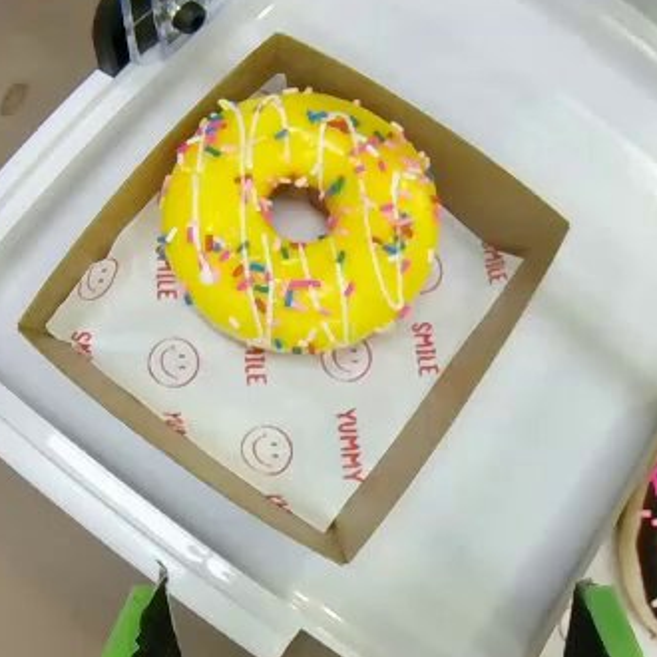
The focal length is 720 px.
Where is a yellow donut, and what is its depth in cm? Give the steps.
Location: (279, 295)
Edge pixels: (162, 220), (437, 220)
Size in the image = 437 - 162 = 275 px
Actual size: about 8.9 cm
Distance = focal length * actual size / size in the image = 720 * 8.9 / 275 = 23.3 cm
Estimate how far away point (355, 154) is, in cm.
22.8
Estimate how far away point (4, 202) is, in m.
0.224
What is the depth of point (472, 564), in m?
0.246
